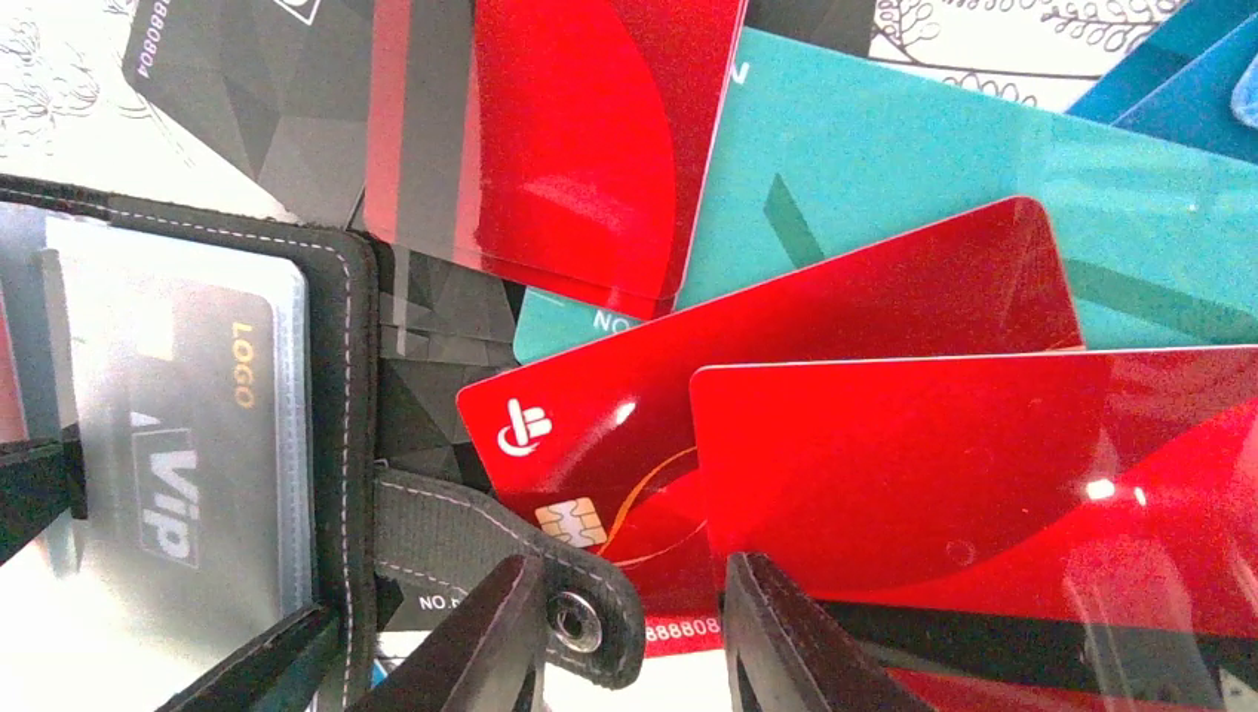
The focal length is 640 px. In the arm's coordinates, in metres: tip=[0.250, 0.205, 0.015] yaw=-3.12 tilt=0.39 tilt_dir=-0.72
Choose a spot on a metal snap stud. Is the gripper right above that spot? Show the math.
Metal snap stud: pixel (574, 616)
Going straight down, the gripper lands at: (654, 571)
Gap right in the image ≈ -0.013 m
Gap up in the image ≈ -0.009 m
Image right, in the arm's axes = (cos(yaw), sin(yaw)) = (cos(-3.12), sin(-3.12)) = (-1.000, -0.022)
Image up, in the arm's axes = (-sin(yaw), cos(yaw)) = (0.022, -1.000)
Move = gap right · image right + gap up · image up = -0.013 · (-1.000, -0.022) + (-0.009) · (0.022, -1.000) = (0.013, 0.009) m
Target = tip + move = (0.250, 0.205) + (0.013, 0.009) = (0.263, 0.214) m
Length of the move = √(0.013² + 0.009²) = 0.016 m
Lined up (within 0.02 m)? 0.016 < 0.02, so yes
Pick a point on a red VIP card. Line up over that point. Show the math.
Red VIP card: pixel (997, 500)
Going straight down, the gripper lands at: (654, 571)
Gap right in the image ≈ 0.046 m
Gap up in the image ≈ 0.018 m
Image right, in the arm's axes = (cos(yaw), sin(yaw)) = (cos(-3.12), sin(-3.12)) = (-1.000, -0.022)
Image up, in the arm's axes = (-sin(yaw), cos(yaw)) = (0.022, -1.000)
Move = gap right · image right + gap up · image up = 0.046 · (-1.000, -0.022) + 0.018 · (0.022, -1.000) = (-0.046, -0.019) m
Target = tip + move = (0.250, 0.205) + (-0.046, -0.019) = (0.204, 0.186) m
Length of the move = √((-0.046)² + (-0.019)²) = 0.050 m
Lined up before moving (within 0.02 m)? 0.050 ≥ 0.02, so no
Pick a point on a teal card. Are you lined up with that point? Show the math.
Teal card: pixel (862, 149)
Going straight down, the gripper lands at: (654, 571)
Gap right in the image ≈ 0.028 m
Gap up in the image ≈ 0.061 m
Image right, in the arm's axes = (cos(yaw), sin(yaw)) = (cos(-3.12), sin(-3.12)) = (-1.000, -0.022)
Image up, in the arm's axes = (-sin(yaw), cos(yaw)) = (0.022, -1.000)
Move = gap right · image right + gap up · image up = 0.028 · (-1.000, -0.022) + 0.061 · (0.022, -1.000) = (-0.027, -0.062) m
Target = tip + move = (0.250, 0.205) + (-0.027, -0.062) = (0.223, 0.143) m
Length of the move = √((-0.027)² + (-0.062)²) = 0.068 m
Lined up (within 0.02 m)? 0.068 ≥ 0.02, so no
